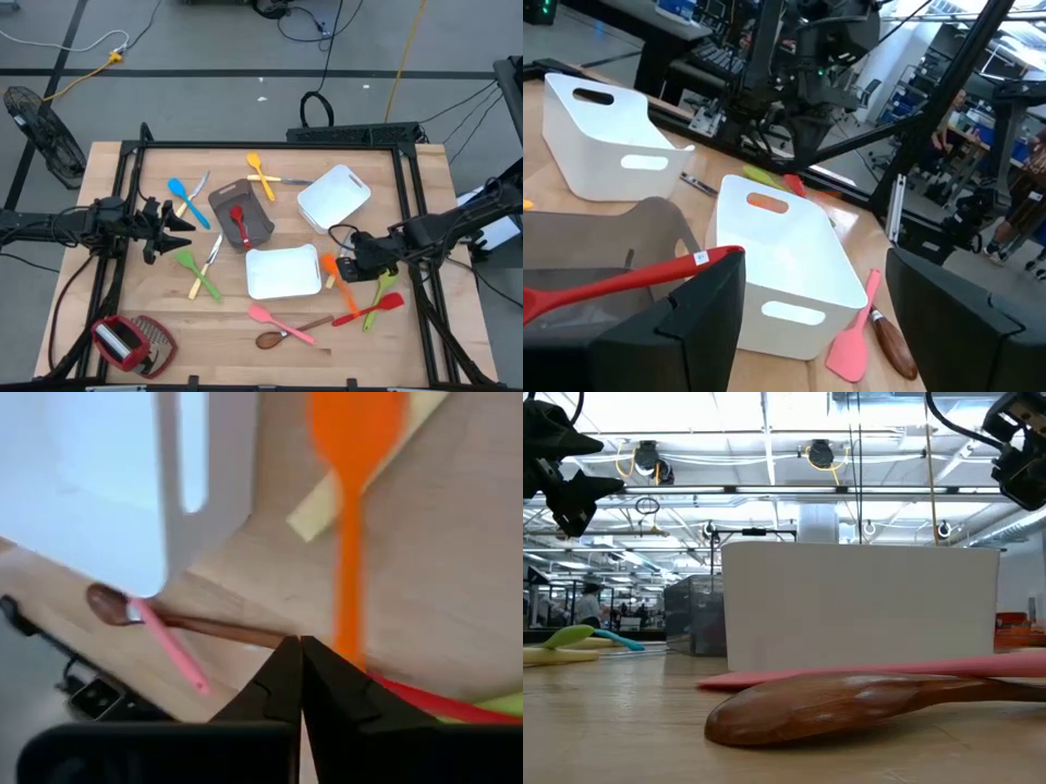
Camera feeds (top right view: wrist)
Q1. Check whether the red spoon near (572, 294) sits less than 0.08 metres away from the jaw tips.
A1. No.

